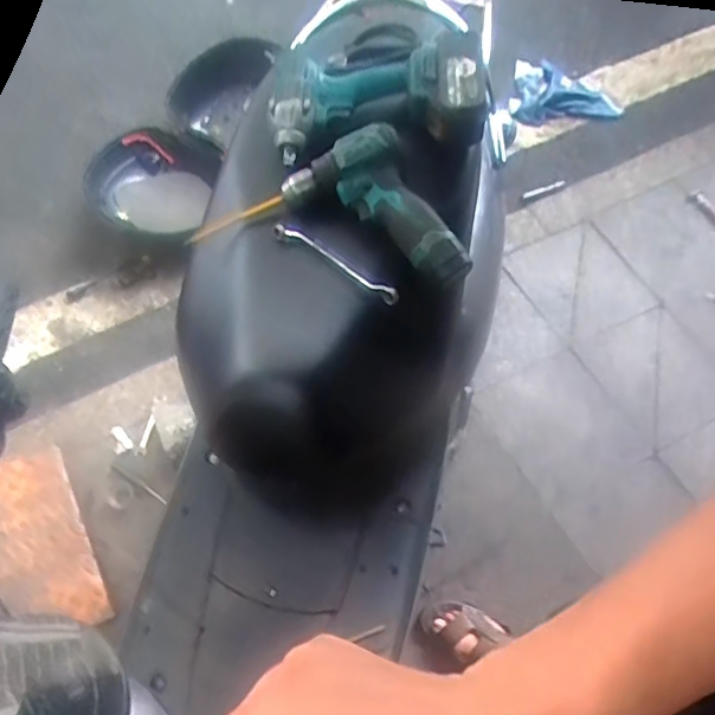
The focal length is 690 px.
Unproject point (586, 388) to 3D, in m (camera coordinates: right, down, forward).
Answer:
(0.516, 0.071, 1.556)

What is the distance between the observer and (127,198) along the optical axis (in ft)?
5.428

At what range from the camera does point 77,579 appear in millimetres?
1256

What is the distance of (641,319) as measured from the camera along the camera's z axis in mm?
1733

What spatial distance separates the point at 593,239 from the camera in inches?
69.75

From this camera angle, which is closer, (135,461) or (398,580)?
(398,580)

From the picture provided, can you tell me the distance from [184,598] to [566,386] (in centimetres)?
95.1

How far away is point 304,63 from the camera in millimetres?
778

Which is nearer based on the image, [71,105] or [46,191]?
[46,191]

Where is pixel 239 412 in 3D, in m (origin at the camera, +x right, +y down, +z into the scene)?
(-0.122, 0.057, 0.717)

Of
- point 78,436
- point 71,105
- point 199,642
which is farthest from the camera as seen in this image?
point 71,105

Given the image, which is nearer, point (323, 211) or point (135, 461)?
point (323, 211)

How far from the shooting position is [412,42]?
80.1 centimetres

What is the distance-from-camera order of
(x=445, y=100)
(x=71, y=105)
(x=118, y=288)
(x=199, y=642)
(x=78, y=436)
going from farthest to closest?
1. (x=71, y=105)
2. (x=118, y=288)
3. (x=78, y=436)
4. (x=199, y=642)
5. (x=445, y=100)

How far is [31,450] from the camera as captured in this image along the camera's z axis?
4.537ft

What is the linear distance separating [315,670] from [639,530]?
131.0cm

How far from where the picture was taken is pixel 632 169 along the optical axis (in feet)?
6.445

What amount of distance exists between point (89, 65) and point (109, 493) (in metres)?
1.132

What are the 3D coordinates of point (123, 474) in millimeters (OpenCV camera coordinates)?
(-459, 229, 1357)

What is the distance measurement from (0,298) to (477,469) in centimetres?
102.1

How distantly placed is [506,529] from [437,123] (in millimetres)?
834

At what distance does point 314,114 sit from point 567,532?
0.969 meters

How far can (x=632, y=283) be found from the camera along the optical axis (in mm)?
1777
